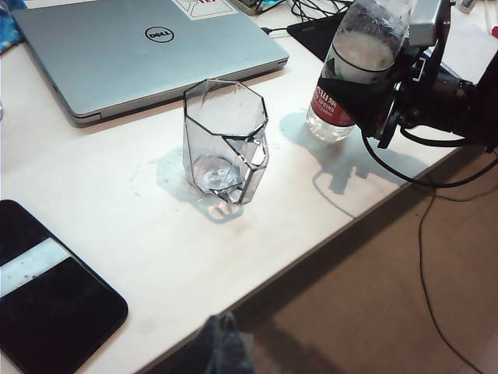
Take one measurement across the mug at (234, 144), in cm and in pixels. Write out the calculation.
Actual span ≈ 8.1 cm
Edge pixels: (183, 144), (267, 144)
Span in pixels = 267 - 183 = 84 px
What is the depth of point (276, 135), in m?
0.465
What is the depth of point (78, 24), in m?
0.487
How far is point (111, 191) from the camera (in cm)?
36.5
